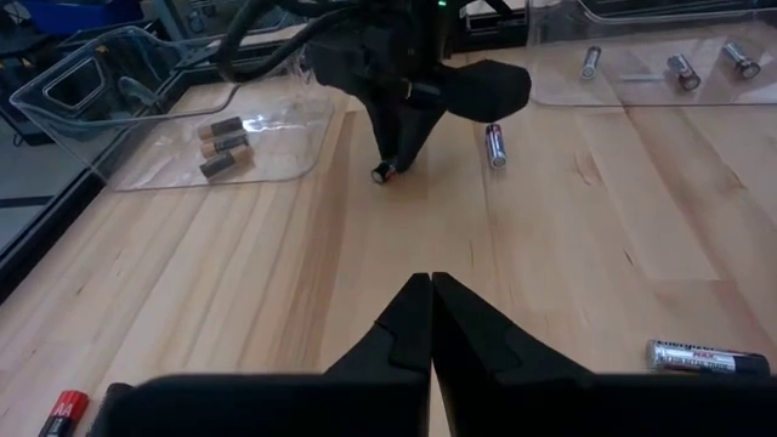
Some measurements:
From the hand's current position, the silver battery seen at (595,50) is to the right.
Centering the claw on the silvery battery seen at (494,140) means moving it eight centimetres right and one centimetre up.
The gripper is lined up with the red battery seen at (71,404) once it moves twenty centimetres left and twelve centimetres down.
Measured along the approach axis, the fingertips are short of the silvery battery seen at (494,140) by twenty-five centimetres.
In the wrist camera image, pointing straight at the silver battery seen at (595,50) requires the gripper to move up.
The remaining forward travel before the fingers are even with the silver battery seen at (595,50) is thirty-six centimetres.
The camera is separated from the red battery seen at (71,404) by twenty-three centimetres.
